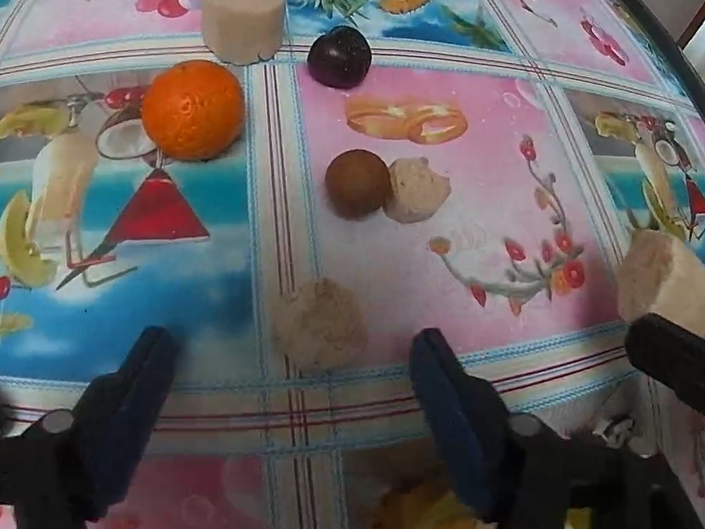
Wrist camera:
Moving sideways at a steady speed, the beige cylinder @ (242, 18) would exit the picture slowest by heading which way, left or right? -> right
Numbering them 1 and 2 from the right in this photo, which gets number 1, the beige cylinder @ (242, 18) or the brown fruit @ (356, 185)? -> the brown fruit
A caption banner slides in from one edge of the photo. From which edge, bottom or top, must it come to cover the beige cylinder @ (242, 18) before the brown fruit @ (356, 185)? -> top
